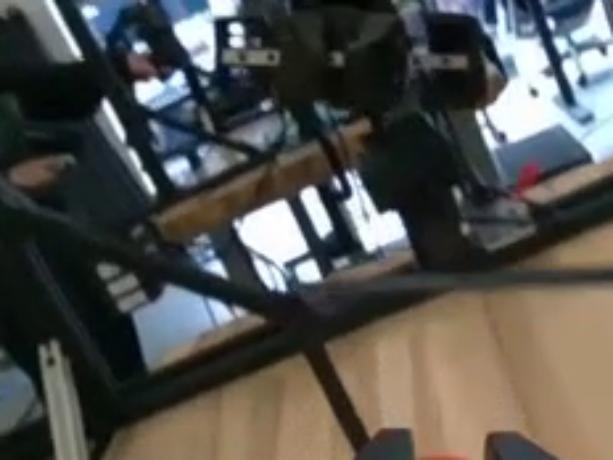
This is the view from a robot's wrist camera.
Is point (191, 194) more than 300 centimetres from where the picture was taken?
No
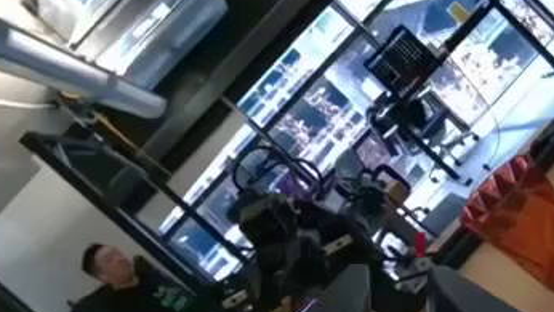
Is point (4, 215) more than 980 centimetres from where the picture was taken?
No
